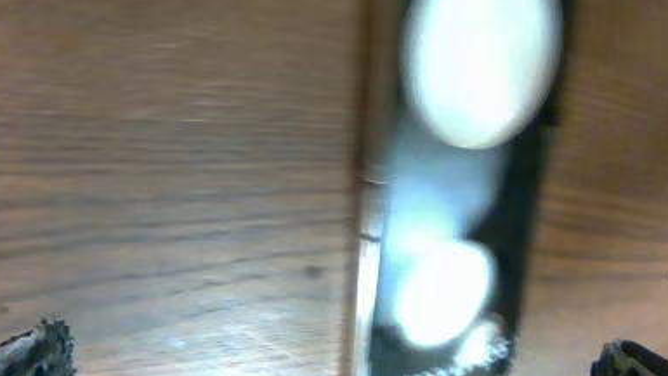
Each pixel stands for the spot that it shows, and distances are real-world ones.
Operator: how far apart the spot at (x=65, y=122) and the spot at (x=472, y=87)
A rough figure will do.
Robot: about 10 centimeters
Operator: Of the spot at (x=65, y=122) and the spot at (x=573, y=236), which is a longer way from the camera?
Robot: the spot at (x=573, y=236)
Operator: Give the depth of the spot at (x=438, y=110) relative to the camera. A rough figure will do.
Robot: about 15 centimeters
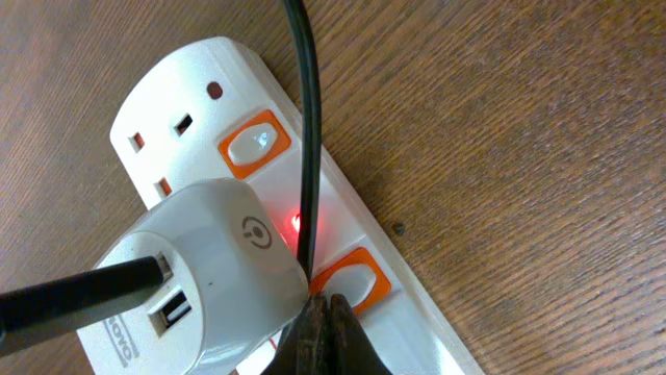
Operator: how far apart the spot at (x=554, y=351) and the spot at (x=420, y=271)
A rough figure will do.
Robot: about 5 centimeters
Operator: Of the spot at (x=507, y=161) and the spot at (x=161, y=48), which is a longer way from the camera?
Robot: the spot at (x=161, y=48)
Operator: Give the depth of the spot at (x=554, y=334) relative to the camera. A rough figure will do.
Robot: about 10 centimeters
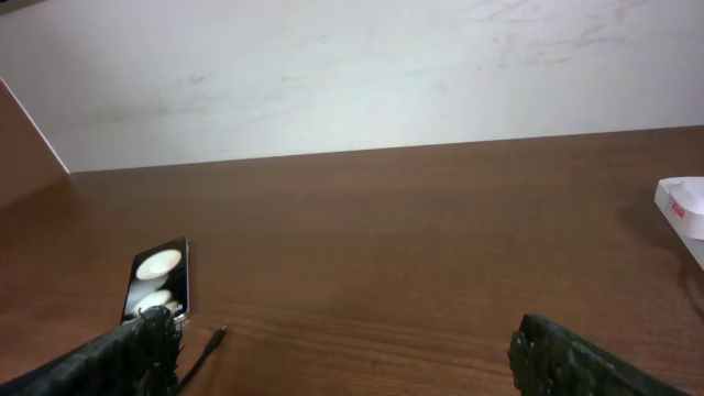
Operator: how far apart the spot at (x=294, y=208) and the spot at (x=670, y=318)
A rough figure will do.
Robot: about 42 centimeters
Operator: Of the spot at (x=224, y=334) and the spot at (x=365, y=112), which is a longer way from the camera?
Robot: the spot at (x=365, y=112)
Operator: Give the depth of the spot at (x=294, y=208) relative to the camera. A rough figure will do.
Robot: about 52 centimeters
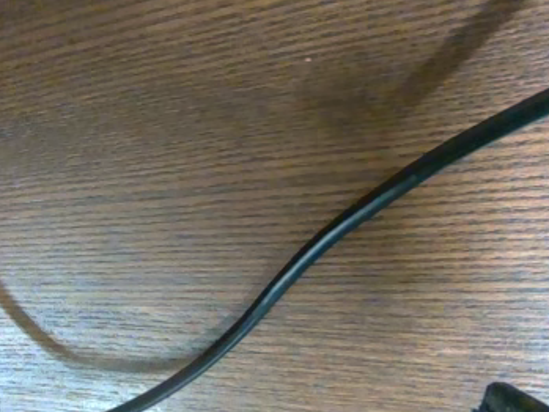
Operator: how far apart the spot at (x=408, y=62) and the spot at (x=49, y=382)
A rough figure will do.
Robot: about 16 centimeters
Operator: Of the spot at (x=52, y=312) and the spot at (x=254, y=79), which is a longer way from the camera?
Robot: the spot at (x=52, y=312)
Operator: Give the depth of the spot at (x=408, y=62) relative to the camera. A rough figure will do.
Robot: about 12 centimeters
